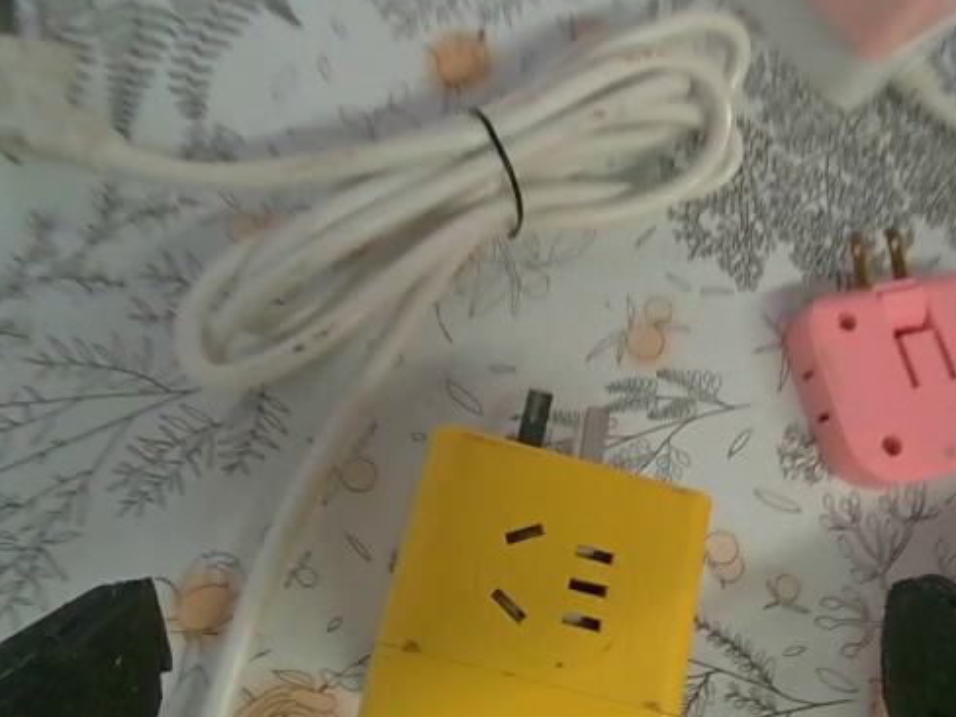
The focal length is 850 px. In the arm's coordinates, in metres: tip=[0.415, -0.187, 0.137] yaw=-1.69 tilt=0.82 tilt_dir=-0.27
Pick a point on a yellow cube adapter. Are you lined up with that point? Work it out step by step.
Yellow cube adapter: at (531, 655)
Going straight down, the gripper lands at: (463, 638)
Gap right in the image: about 0.012 m
Gap up in the image: about -0.003 m
Image right, in the arm's axes = (cos(yaw), sin(yaw)) = (cos(-1.69), sin(-1.69)) = (-0.119, -0.993)
Image up, in the arm's axes = (-sin(yaw), cos(yaw)) = (0.993, -0.119)
Move = gap right * image right + gap up * image up = 0.012 * (-0.119, -0.993) + (-0.003) * (0.993, -0.119) = (-0.004, -0.012) m
New position = tip + move = (0.415, -0.187) + (-0.004, -0.012) = (0.411, -0.199) m
Length of the move = sqrt((-0.004)^2 + (-0.012)^2) = 0.013 m
Lined up (within 0.02 m)? 0.013 < 0.02, so yes
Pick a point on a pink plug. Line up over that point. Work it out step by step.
Pink plug: at (923, 402)
Going straight down, the gripper lands at: (463, 638)
Gap right in the image: about 0.131 m
Gap up in the image: about 0.062 m
Image right, in the arm's axes = (cos(yaw), sin(yaw)) = (cos(-1.69), sin(-1.69)) = (-0.119, -0.993)
Image up, in the arm's axes = (-sin(yaw), cos(yaw)) = (0.993, -0.119)
Move = gap right * image right + gap up * image up = 0.131 * (-0.119, -0.993) + 0.062 * (0.993, -0.119) = (0.046, -0.137) m
New position = tip + move = (0.415, -0.187) + (0.046, -0.137) = (0.461, -0.324) m
Length of the move = sqrt(0.046^2 + (-0.137)^2) = 0.145 m
Lined up before moving (within 0.02 m)? 0.145 >= 0.02, so no
